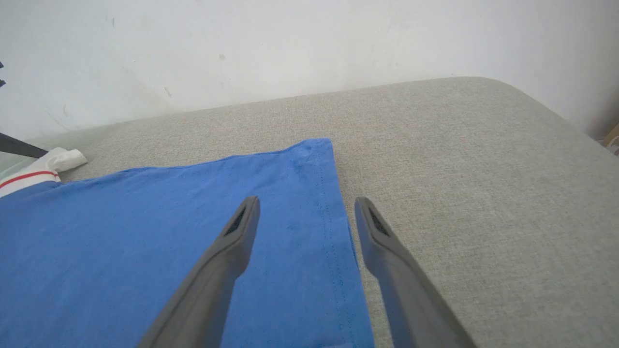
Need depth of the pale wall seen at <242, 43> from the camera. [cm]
It's roughly 39.4 centimetres from the lens.
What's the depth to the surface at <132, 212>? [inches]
Looks like 7.8 inches.
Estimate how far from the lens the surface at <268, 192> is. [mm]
The surface at <268, 192> sits about 203 millimetres away.
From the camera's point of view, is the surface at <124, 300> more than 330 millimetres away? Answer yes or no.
no
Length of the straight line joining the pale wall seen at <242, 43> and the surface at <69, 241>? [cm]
Close to 36.6 centimetres.
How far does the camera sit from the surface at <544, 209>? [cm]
Its depth is about 17.7 centimetres.
